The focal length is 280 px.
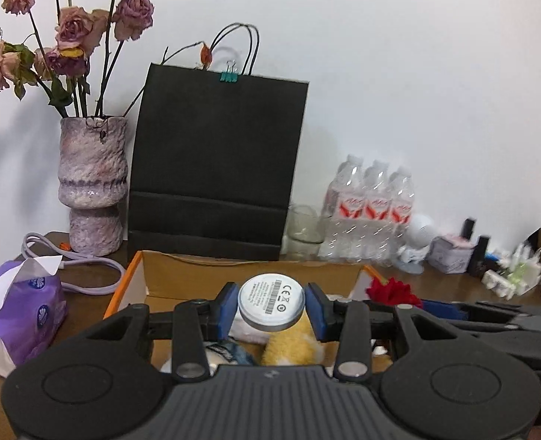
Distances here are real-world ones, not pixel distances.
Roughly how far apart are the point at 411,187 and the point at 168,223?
1.611 ft

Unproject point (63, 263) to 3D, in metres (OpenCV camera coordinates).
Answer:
(-0.339, 0.070, 0.358)

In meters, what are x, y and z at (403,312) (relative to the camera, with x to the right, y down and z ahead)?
(0.049, 0.034, 0.090)

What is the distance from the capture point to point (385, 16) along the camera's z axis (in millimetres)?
449

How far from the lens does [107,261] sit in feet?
1.287

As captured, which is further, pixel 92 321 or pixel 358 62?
pixel 358 62

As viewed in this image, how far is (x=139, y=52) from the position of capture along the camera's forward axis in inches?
16.28

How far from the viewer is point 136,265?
303mm

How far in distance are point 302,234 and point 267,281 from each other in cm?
38.1

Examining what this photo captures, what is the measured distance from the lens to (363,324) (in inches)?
3.26

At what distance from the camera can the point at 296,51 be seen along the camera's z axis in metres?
0.461

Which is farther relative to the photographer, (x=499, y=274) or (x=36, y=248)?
(x=499, y=274)

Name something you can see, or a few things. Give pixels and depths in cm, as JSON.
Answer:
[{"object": "cardboard box", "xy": [215, 278], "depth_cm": 36.2}, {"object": "round puck", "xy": [271, 303], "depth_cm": 14.3}]

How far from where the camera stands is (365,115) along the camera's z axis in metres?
0.522

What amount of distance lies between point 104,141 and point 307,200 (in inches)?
15.63

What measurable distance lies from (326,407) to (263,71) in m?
0.526

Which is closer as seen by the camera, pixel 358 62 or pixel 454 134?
pixel 358 62

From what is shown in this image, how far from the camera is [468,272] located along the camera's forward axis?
0.604 m
